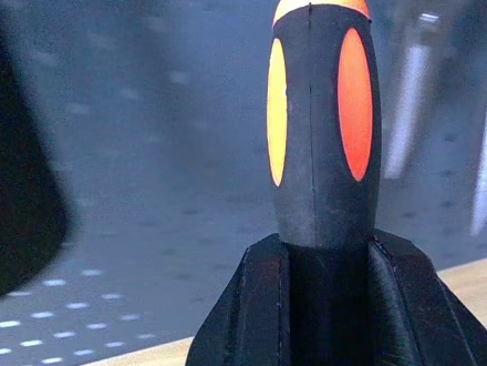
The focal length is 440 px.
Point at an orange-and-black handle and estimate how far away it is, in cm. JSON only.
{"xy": [323, 128], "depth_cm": 8.3}
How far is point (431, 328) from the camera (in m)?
0.065
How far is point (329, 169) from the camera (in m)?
0.083
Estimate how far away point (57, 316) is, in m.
0.291
